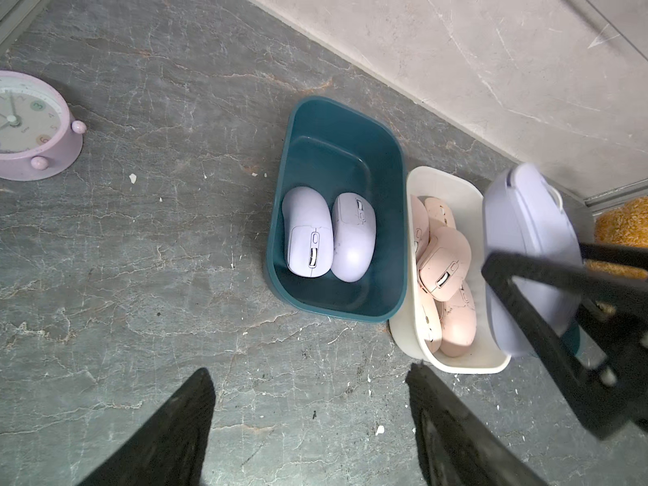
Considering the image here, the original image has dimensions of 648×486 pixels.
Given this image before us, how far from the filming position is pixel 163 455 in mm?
68

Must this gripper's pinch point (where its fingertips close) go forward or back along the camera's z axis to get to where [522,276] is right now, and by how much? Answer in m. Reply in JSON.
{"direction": "forward", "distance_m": 0.045}

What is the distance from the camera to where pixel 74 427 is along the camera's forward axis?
8.53 inches

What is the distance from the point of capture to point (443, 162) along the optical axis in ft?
1.684

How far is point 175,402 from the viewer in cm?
7.7

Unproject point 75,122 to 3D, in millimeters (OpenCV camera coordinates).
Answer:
(-232, -105, 240)

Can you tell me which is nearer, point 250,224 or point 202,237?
point 202,237

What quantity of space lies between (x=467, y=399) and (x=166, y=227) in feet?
1.444

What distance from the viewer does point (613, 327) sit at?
0.403ft

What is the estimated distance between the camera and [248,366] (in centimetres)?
28.3

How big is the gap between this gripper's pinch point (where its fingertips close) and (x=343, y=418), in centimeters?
25.4

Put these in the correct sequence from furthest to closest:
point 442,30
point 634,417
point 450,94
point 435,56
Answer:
point 450,94
point 435,56
point 442,30
point 634,417

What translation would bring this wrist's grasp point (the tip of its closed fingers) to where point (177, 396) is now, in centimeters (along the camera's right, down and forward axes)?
(-3.9, -0.5, -1.8)

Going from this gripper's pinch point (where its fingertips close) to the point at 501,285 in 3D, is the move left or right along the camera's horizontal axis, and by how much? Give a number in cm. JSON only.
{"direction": "right", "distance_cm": 9.9}

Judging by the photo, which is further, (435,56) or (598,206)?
(598,206)

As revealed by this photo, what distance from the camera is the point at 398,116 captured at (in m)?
0.495

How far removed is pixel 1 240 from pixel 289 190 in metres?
0.275

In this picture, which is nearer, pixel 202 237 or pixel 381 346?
pixel 202 237

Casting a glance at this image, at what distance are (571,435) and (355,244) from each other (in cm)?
47.4

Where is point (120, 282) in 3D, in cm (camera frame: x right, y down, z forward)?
(-19.5, 3.5, 25.3)

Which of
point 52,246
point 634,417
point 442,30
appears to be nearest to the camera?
point 634,417

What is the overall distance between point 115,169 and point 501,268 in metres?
0.349

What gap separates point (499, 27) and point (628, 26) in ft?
0.581

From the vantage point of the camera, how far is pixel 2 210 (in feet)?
0.749

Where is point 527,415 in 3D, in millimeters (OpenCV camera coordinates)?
(305, 242, 433)

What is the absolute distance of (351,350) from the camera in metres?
0.337

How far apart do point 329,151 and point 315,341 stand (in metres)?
0.245
